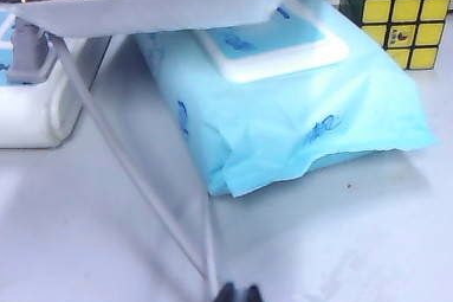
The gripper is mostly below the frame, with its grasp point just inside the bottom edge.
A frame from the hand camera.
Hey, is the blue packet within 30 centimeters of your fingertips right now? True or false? True.
